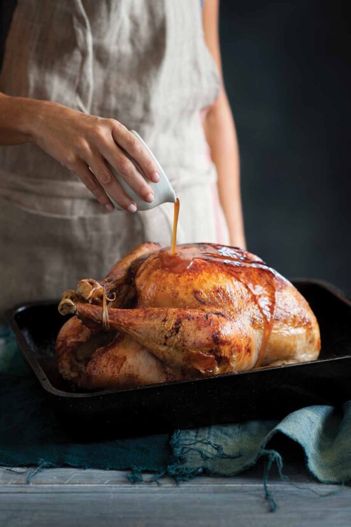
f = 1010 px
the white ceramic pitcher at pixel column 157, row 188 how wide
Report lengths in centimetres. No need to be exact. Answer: 8
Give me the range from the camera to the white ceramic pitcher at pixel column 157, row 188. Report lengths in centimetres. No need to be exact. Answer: 126
